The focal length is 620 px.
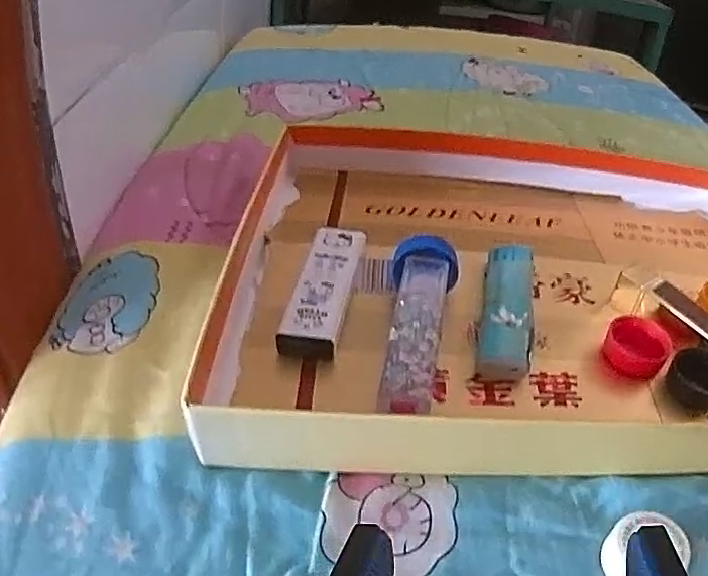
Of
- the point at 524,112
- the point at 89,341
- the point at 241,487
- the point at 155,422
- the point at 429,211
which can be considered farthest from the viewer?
the point at 524,112

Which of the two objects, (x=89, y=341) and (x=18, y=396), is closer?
(x=18, y=396)

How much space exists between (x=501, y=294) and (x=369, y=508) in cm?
12.1

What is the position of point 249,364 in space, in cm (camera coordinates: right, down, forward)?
(-4.5, 3.1, 25.9)

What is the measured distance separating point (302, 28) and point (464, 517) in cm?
66.6

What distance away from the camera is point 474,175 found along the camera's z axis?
38.7cm

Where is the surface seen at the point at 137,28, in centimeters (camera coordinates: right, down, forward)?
(-15.9, -18.0, 39.1)

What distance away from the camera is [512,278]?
284mm

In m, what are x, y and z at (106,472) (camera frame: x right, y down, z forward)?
(-0.097, 0.064, 0.215)

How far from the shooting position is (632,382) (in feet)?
0.827

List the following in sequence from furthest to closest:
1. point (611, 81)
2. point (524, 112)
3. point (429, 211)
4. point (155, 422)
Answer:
point (611, 81) → point (524, 112) → point (429, 211) → point (155, 422)

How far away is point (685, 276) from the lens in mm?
316

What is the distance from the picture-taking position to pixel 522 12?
188.5cm

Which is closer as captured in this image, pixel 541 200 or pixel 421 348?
pixel 421 348

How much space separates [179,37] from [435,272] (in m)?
0.366

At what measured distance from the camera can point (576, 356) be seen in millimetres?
264

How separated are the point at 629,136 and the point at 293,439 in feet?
1.389

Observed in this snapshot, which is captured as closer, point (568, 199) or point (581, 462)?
point (581, 462)

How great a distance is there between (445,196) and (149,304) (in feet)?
0.612

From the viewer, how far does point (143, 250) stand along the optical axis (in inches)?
12.88

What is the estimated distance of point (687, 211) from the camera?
37.8 cm

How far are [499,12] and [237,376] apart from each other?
1864 millimetres

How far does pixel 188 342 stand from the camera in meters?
0.270
